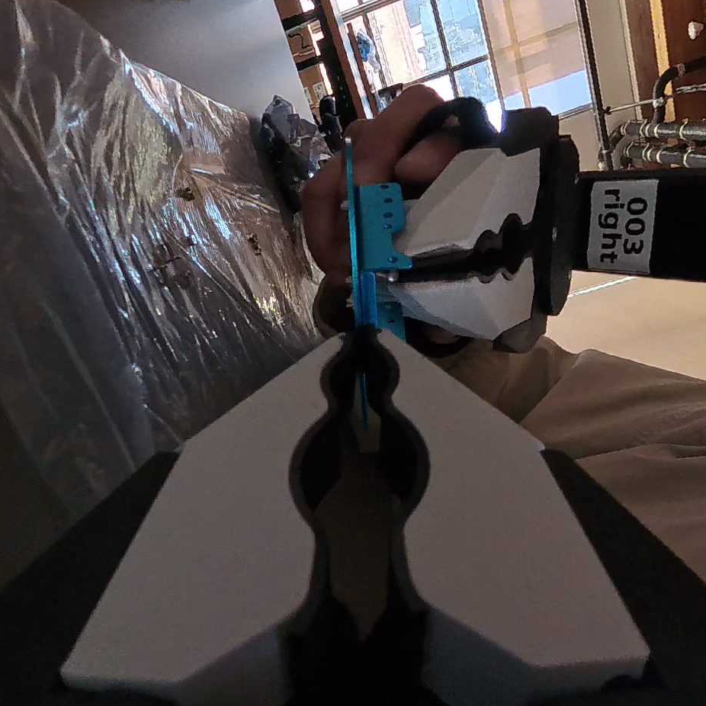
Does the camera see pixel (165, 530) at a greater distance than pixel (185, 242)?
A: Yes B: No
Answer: B: No
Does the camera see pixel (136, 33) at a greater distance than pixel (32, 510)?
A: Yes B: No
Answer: A: Yes
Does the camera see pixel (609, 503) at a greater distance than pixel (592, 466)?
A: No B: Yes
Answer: A: No
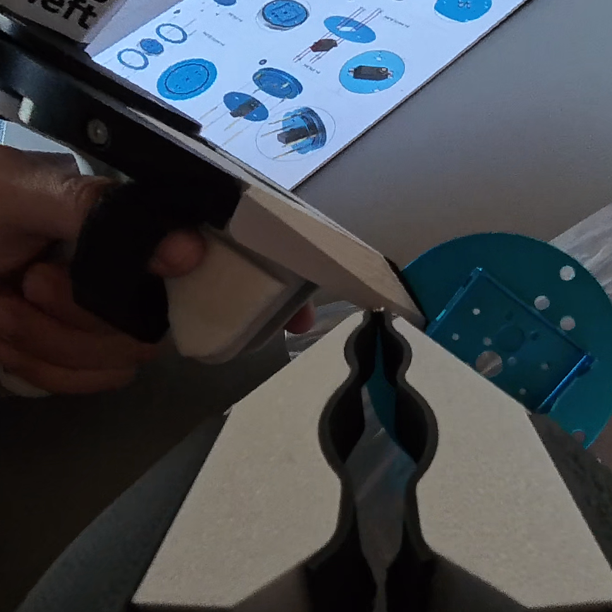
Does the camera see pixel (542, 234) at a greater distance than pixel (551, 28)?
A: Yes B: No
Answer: B: No
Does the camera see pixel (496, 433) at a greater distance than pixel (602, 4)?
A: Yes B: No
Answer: B: No
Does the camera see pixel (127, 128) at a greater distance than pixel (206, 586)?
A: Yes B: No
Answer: A: Yes
